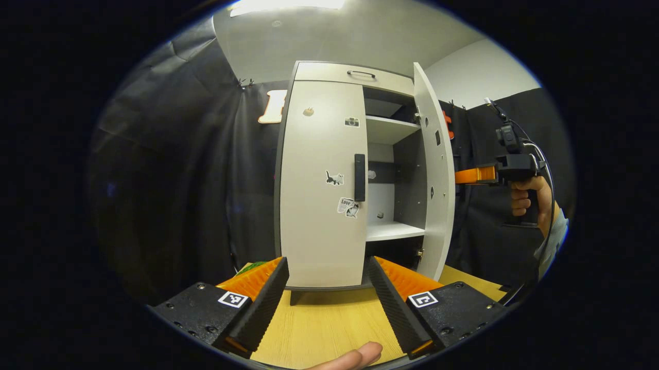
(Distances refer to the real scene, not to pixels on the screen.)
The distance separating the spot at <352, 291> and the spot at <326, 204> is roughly 450 mm.
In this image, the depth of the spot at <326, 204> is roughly 451 mm.
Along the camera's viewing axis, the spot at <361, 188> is 427 mm out.
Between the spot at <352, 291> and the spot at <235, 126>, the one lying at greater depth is the spot at <235, 126>.
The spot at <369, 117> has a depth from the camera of 505 mm.
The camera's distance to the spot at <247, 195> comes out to 865 mm.
